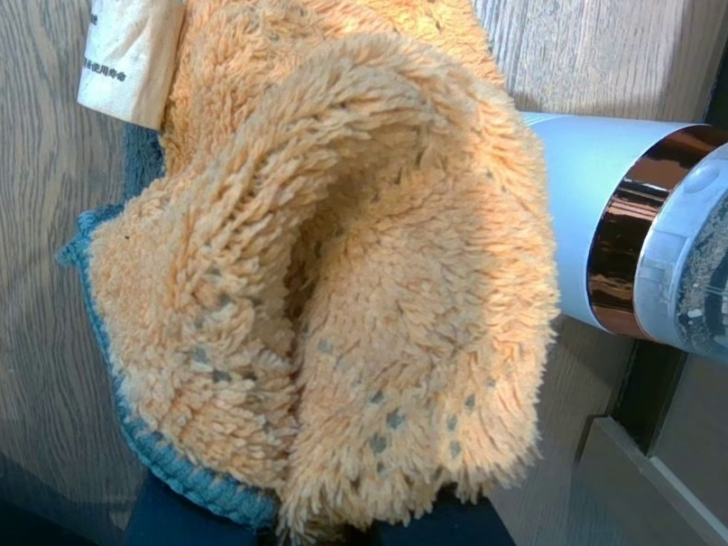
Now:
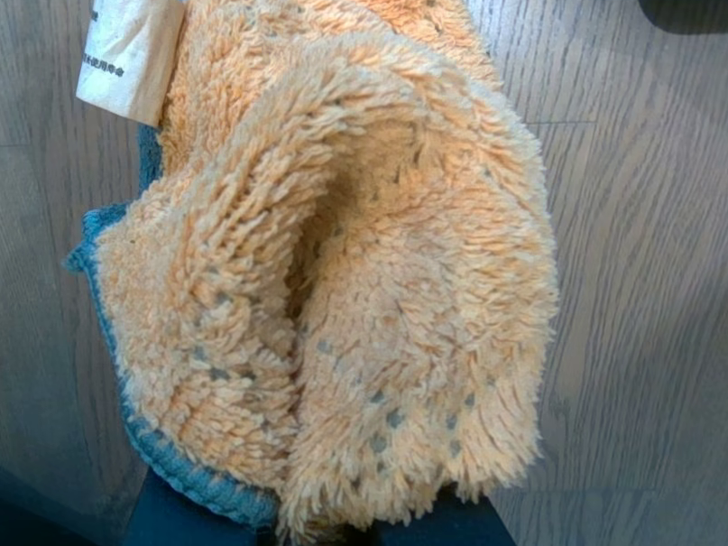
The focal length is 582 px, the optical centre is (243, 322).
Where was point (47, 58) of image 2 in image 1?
out of view
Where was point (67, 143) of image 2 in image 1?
out of view
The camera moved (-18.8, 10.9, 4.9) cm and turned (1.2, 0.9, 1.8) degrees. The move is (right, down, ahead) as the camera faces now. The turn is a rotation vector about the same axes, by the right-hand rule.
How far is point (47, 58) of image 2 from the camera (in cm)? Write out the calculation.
Match in image 1: out of view, so can't triangulate
Depth ≈ 36.1 cm
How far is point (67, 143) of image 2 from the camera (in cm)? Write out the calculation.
Match in image 1: out of view, so can't triangulate
Depth ≈ 38.2 cm
